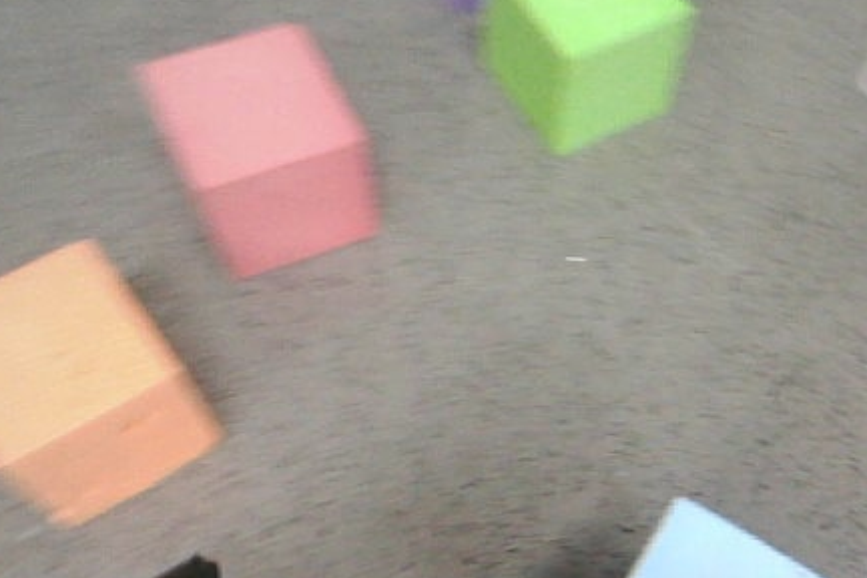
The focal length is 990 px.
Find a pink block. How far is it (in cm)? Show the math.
Location: (263, 131)
Edges: (182, 175), (355, 117)
Size in pixels = sqrt((355 - 182)^2 + (175 - 117)^2) = 182 px
Physical size: about 6.3 cm
Distance from the camera = focal length * physical size / size in pixels = 990 * 6.3 / 182 = 34.3 cm
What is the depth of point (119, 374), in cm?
30.6
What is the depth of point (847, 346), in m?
0.42
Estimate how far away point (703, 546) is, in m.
0.25
